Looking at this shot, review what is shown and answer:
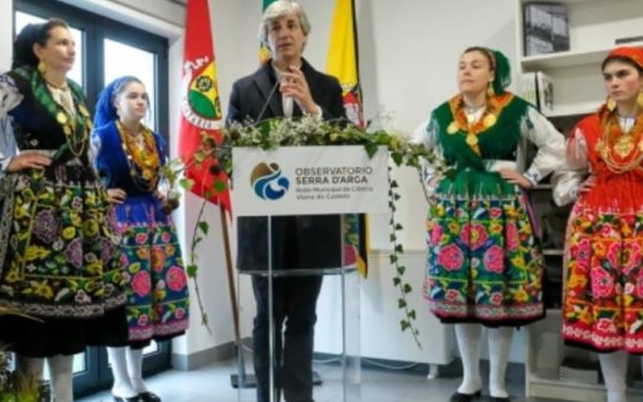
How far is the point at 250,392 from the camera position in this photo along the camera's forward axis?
6.41 feet

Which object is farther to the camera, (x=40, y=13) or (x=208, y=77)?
(x=208, y=77)

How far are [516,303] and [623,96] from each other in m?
0.93

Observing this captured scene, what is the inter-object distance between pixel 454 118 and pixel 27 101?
1805 millimetres

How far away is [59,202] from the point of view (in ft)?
6.95

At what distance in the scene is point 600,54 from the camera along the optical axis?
2.98 m

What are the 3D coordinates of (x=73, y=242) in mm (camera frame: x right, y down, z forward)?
(-872, 146, 2118)

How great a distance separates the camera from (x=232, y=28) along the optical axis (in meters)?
3.99

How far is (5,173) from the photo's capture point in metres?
2.10

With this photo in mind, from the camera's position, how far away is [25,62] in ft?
7.34

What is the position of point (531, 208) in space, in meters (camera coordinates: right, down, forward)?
(0.93, 0.03, 2.86)

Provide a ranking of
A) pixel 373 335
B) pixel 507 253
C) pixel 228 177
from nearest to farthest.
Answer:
pixel 228 177
pixel 507 253
pixel 373 335

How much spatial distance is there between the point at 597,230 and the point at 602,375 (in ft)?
2.41

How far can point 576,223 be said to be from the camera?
265 centimetres

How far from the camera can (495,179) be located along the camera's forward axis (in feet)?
9.12

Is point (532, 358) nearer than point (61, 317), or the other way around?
point (61, 317)

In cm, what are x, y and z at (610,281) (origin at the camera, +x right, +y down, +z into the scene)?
(111, 31, 252)

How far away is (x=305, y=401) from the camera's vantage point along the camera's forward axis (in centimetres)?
194

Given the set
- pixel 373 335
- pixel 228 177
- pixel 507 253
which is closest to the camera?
pixel 228 177

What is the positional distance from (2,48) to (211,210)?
1.54 meters

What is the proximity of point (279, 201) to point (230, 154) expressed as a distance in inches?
7.6

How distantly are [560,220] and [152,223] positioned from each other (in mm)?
1994

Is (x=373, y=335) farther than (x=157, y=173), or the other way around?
(x=373, y=335)
